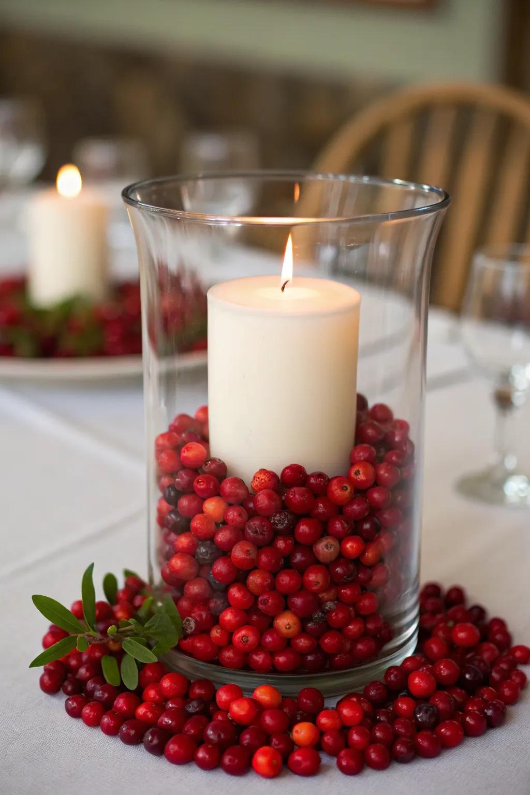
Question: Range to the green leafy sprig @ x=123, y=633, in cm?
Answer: I'd estimate 68.6 cm.

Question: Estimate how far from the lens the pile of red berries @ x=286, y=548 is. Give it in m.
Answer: Maybe 0.652 m.

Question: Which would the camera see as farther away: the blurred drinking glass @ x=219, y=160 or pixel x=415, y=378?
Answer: The blurred drinking glass @ x=219, y=160 is deeper.

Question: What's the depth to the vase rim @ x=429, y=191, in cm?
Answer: Looks like 70.7 cm.

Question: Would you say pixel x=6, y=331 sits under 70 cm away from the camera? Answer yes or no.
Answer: no

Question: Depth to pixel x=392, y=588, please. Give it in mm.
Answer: It's roughly 689 mm from the lens.

